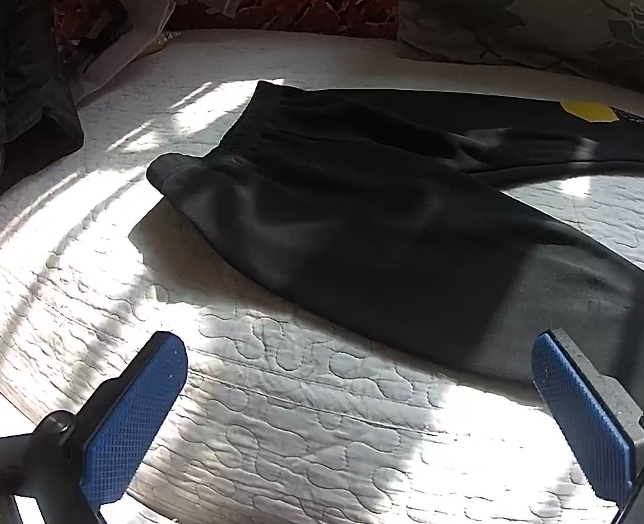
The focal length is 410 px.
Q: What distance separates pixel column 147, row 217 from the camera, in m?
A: 0.321 metres
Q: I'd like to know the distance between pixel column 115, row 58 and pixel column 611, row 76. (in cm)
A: 74.1 centimetres
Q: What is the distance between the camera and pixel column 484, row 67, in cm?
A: 44.3 centimetres
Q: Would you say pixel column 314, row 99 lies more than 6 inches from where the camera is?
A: Yes
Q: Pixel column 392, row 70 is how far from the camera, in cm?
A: 45.0 centimetres
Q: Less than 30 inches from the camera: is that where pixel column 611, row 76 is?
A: Yes
